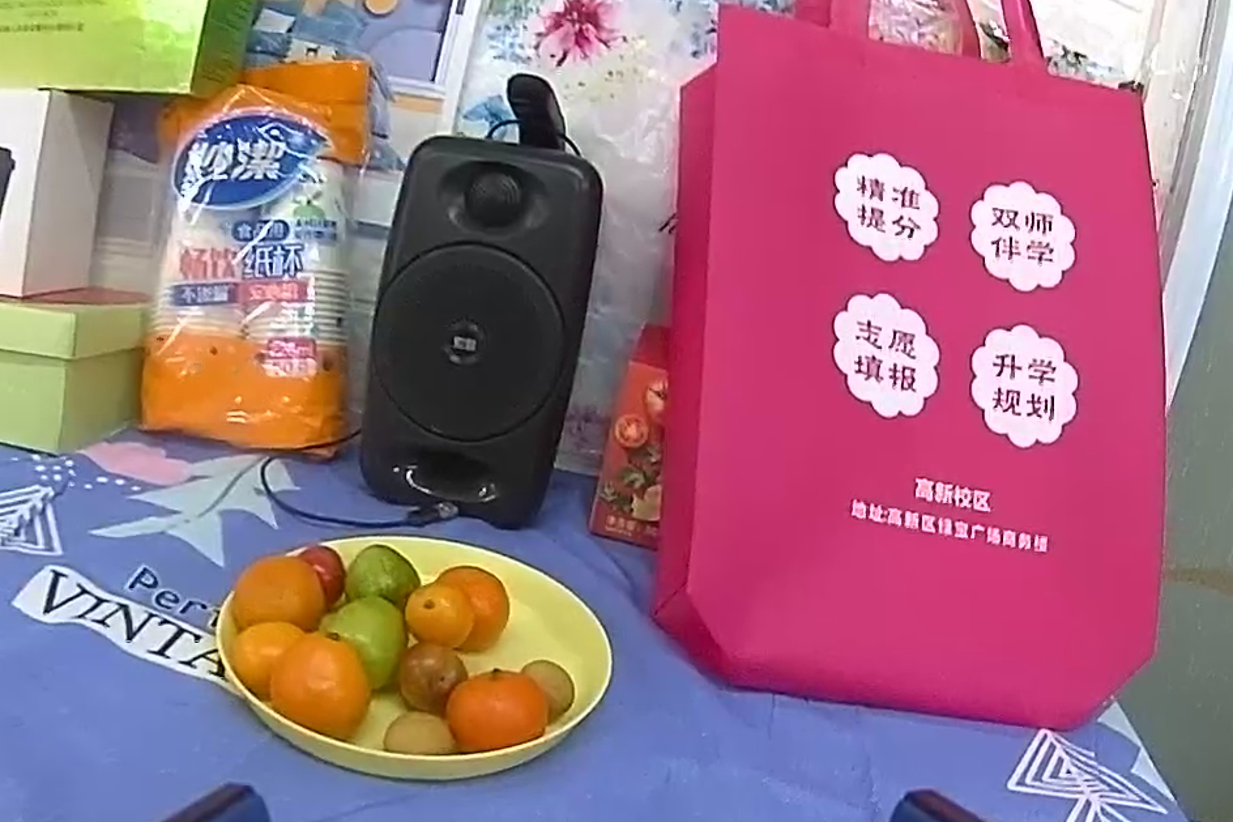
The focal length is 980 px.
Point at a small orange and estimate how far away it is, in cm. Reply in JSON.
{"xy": [320, 684], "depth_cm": 37.4}
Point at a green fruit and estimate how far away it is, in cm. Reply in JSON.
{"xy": [371, 624], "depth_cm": 41.6}
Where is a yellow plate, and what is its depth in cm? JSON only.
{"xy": [546, 624], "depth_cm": 50.0}
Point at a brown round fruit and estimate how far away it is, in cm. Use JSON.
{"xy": [430, 671], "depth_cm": 41.0}
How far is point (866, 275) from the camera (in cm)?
52.1
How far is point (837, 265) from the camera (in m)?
0.517
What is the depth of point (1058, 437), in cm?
51.7
